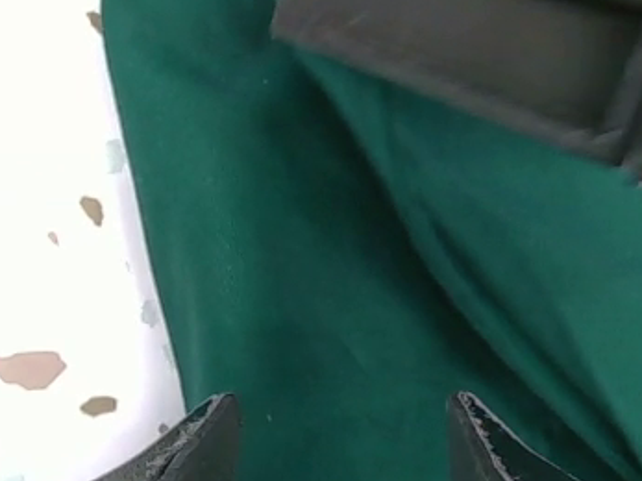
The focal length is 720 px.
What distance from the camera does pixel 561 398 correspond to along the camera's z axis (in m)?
0.24

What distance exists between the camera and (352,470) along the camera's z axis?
22.3 centimetres

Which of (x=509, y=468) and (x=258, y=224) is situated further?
(x=258, y=224)

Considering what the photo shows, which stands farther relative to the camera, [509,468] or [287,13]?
[287,13]

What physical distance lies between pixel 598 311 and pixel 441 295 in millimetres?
58

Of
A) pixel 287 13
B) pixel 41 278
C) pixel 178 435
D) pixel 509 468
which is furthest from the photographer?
pixel 41 278

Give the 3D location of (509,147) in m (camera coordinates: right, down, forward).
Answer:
(0.065, -0.032, 0.244)

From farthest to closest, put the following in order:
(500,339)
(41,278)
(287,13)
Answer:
(500,339) → (41,278) → (287,13)

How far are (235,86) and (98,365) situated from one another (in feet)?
0.31

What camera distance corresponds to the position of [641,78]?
0.332ft

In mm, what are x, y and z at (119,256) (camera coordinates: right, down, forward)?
(-61, 5, 226)

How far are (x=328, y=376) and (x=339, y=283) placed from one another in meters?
0.03

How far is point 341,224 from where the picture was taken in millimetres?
234

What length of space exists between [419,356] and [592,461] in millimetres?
77

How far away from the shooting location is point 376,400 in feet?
0.75

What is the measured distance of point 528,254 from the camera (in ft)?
0.79

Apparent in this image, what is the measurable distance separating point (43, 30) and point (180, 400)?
12.0 centimetres

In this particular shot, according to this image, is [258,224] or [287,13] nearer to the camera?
[287,13]

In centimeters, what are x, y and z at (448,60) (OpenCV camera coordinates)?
(2.3, -3.2, 12.7)

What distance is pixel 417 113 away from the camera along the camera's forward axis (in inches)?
9.26

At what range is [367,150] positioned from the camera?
232mm

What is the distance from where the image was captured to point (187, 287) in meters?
0.22
